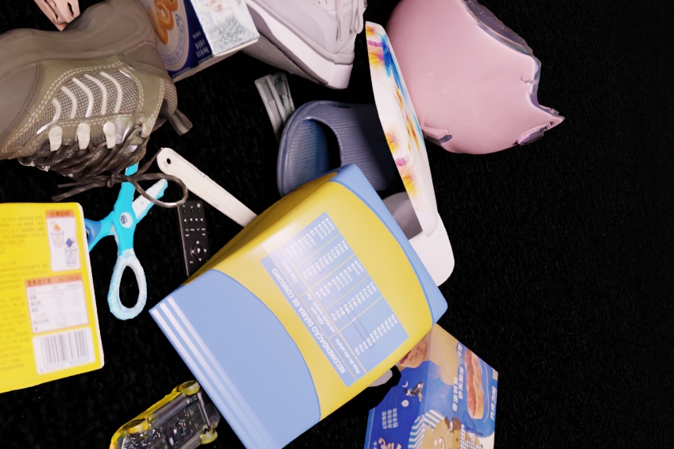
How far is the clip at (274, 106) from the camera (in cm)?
73.2
